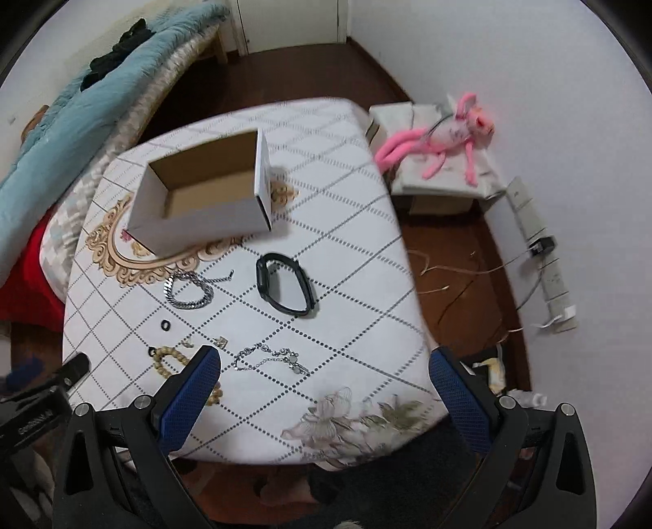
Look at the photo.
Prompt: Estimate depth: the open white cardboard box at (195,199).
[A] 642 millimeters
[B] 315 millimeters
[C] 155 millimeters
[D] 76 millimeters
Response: B

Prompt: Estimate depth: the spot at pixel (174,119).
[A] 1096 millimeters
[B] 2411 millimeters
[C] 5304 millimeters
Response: A

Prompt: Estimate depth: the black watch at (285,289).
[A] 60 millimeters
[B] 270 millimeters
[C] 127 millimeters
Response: B

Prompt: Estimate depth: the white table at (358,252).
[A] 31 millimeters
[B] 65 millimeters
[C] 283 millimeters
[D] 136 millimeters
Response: C

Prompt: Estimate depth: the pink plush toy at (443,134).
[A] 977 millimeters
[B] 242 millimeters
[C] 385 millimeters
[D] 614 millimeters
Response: D

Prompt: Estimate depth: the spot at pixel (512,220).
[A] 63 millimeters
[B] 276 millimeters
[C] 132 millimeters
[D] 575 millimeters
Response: D

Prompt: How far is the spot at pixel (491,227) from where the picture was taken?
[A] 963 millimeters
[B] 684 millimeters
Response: B

